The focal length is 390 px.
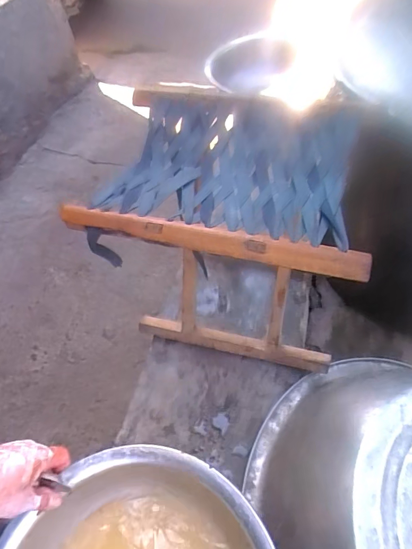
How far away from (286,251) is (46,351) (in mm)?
823

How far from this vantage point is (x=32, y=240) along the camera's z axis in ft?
4.077

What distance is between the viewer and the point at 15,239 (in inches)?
49.04

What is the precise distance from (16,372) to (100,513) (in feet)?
1.871

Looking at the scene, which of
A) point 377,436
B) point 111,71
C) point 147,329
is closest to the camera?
point 377,436

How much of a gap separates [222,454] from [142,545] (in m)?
0.153

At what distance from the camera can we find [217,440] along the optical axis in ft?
1.882

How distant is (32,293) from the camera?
3.639ft

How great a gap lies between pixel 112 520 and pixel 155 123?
1.699 ft

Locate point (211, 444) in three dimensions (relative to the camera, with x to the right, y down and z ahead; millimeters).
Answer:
(8, 251, 571)

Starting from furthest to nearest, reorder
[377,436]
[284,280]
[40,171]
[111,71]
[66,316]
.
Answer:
[111,71] → [40,171] → [66,316] → [284,280] → [377,436]

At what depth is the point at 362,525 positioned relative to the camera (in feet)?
1.276

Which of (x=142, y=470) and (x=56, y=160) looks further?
(x=56, y=160)

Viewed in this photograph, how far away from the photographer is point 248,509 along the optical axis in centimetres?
42.7

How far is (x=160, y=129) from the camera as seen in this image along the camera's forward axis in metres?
0.506

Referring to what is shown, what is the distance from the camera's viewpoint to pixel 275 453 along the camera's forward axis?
20.68 inches

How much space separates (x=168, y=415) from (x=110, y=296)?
55.2cm

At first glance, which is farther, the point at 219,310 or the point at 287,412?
the point at 219,310

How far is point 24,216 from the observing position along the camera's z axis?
51.69 inches

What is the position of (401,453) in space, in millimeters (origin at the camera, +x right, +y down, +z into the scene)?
(221, 203, 438)

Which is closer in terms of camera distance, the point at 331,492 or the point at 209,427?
the point at 331,492

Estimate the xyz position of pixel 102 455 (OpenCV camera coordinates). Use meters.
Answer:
(-0.126, 0.221, 0.472)

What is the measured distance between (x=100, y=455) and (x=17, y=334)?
672mm
